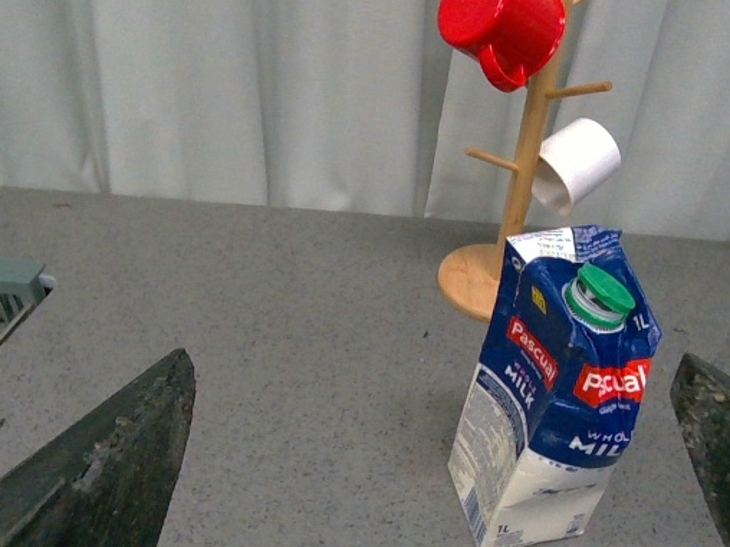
Input: Compute the x-y correction (gripper frame, no approach) needed to point the gripper at the red cup. Answer in inches.
Output: 3.1 in to the right and 0.7 in up
